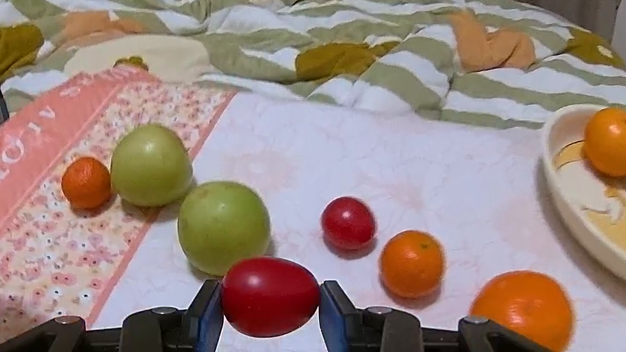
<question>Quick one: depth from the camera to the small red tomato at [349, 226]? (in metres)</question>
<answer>0.251 m</answer>
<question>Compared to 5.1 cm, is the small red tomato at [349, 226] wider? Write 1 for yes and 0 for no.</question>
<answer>0</answer>
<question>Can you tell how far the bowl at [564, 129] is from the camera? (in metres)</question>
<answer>0.305 m</answer>
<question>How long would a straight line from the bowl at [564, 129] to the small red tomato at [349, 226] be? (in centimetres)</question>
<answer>21.6 cm</answer>
